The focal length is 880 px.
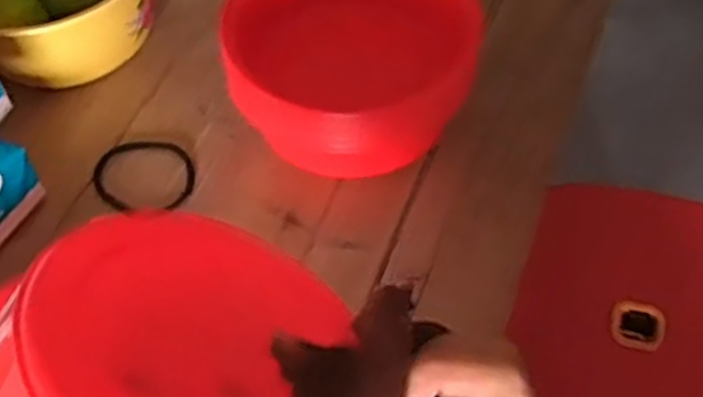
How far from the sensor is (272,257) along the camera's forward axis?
366mm

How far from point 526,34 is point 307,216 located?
0.817 feet

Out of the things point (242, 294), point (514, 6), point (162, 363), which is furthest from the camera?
point (514, 6)

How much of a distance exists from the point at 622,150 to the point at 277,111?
54.27 inches

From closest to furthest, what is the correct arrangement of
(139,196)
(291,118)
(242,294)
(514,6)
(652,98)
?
(242,294)
(291,118)
(139,196)
(514,6)
(652,98)

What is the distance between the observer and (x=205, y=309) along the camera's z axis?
0.32 meters

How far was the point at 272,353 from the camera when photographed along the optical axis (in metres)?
0.32

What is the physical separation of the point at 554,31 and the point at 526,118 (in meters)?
0.09

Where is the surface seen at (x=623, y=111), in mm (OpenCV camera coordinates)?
(557, -179, 1834)

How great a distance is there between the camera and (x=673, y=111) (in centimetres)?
188.3

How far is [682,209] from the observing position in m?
0.84

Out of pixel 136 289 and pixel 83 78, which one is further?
pixel 83 78

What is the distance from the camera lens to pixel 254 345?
1.056 ft

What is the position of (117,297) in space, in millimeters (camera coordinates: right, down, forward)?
(-82, 35, 307)

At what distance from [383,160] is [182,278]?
0.26 metres

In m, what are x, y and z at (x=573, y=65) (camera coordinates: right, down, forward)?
(0.177, -0.106, 0.711)

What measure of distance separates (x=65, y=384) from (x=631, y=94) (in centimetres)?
177.0

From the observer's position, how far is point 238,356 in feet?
1.04

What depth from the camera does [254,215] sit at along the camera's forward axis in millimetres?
579

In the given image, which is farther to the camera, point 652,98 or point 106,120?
point 652,98

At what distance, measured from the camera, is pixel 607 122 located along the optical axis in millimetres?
1795

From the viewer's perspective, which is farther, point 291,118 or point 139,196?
point 139,196

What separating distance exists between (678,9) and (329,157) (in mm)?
1832
